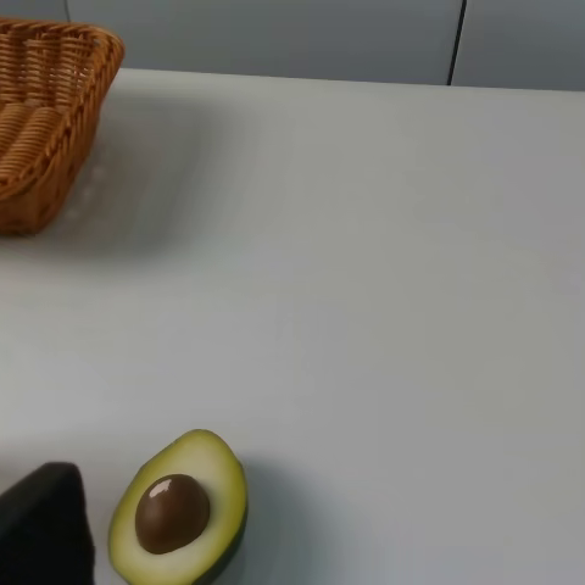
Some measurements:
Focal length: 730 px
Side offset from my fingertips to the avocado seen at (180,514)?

left by 7.9 centimeters

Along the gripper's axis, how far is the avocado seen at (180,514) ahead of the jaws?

17.4 centimeters

